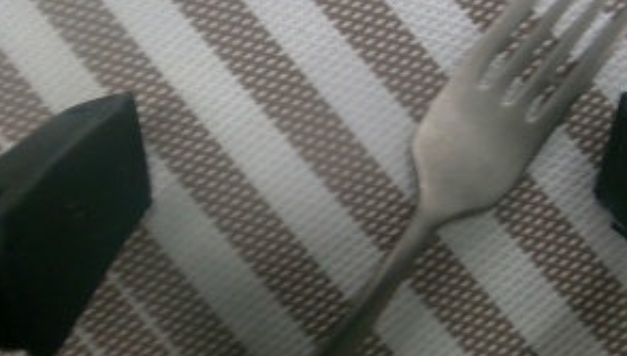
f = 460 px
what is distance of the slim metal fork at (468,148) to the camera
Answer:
9.4 centimetres
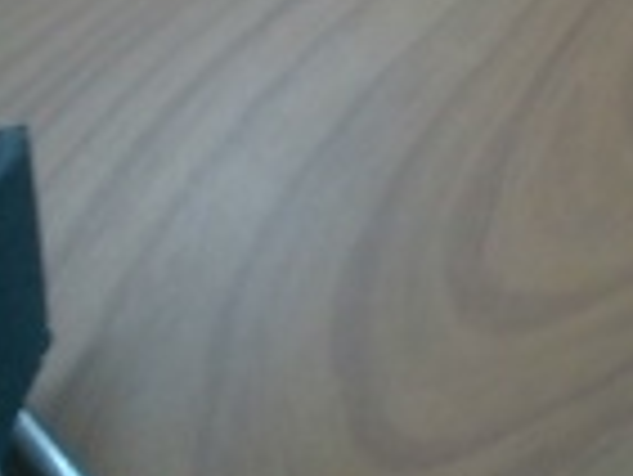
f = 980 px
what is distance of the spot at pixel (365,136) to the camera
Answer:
15.6 centimetres
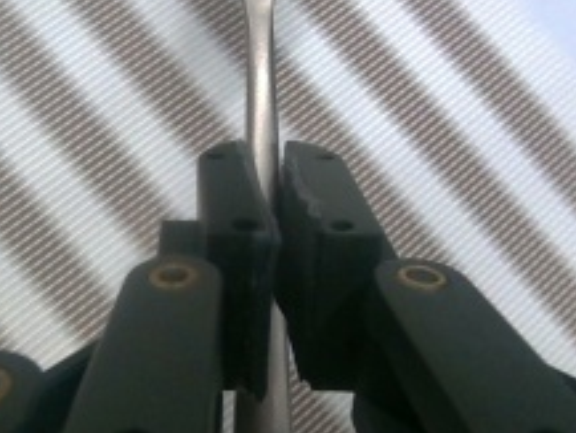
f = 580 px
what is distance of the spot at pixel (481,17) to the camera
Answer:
15.5 centimetres
